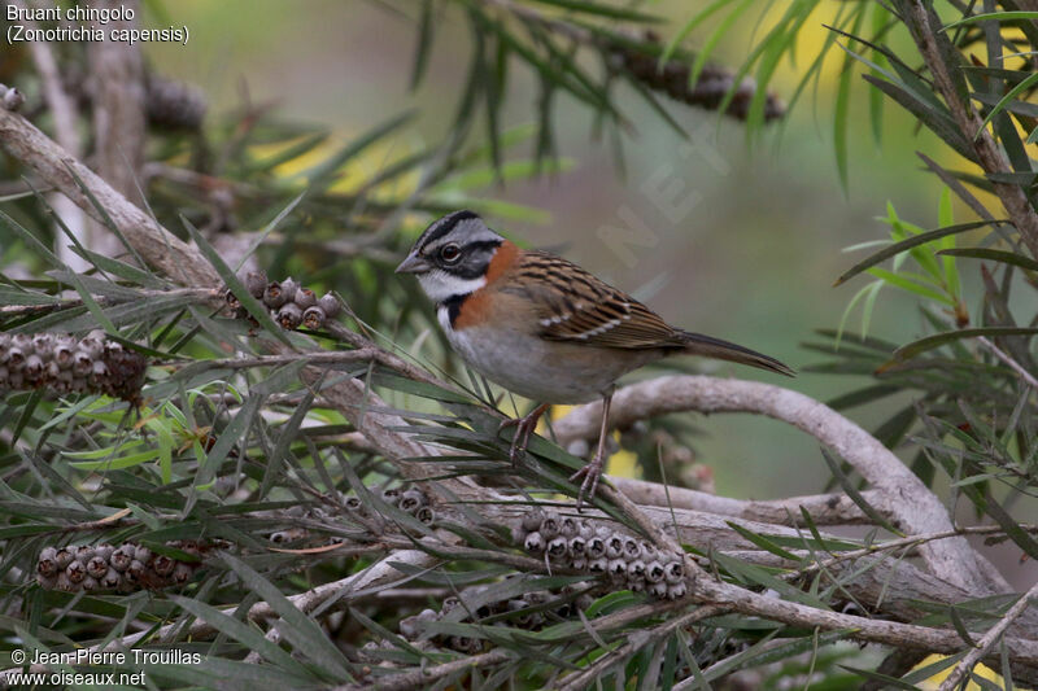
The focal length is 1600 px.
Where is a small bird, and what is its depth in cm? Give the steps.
Location: (545, 327)
Endpoints: (405, 261), (790, 374)
Size in pixels = √((790 − 405)² + (374 − 261)²) = 401 px
Actual size ≈ 14.0 cm
Distance from the camera = focal length × actual size ÷ size in pixels = 1600 × 14.0 ÷ 401 = 55.9 cm
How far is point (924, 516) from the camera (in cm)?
44.3
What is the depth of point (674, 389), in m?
0.555
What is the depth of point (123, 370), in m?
0.356
